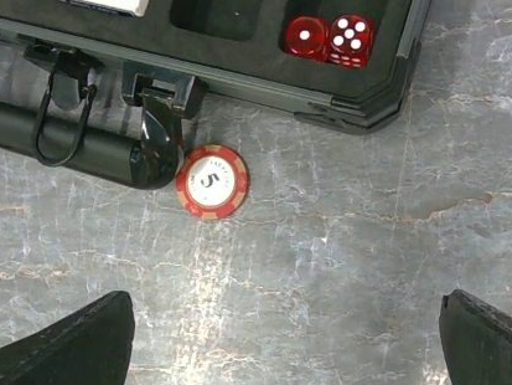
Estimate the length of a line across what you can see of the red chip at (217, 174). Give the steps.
Physical size ≈ 3.9 cm
Endpoints: (194, 214), (231, 151)
Size in pixels = sqrt((231 - 194)^2 + (214 - 151)^2) = 73 px
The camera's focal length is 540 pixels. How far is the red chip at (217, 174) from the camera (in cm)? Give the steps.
Distance = focal length * physical size / size in pixels = 540 * 3.9 / 73 = 28.8 cm
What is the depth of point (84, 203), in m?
0.302
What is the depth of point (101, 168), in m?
0.281
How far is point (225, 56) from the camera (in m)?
0.232
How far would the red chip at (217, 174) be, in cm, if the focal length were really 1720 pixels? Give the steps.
Distance = focal length * physical size / size in pixels = 1720 * 3.9 / 73 = 91.9 cm
